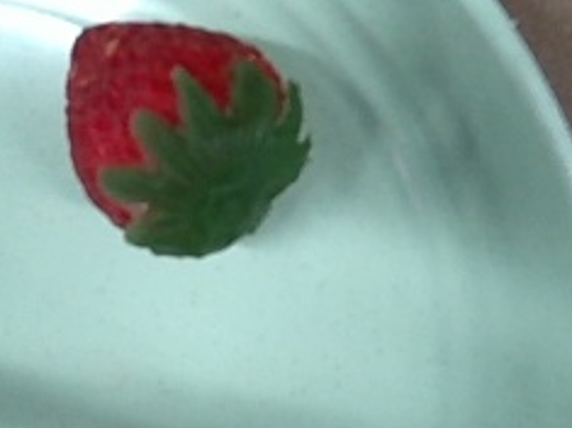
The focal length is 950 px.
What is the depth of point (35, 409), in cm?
16.0
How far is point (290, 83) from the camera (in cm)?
12.3
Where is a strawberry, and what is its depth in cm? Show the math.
Position in the image: (186, 120)
Opposite edges: (69, 138), (305, 138)
Apparent size = 305 - 69 = 236 px
Real size ~ 3.1 cm
Depth = focal length * real size / apparent size = 950 * 3.1 / 236 = 12.5 cm
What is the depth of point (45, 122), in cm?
14.7
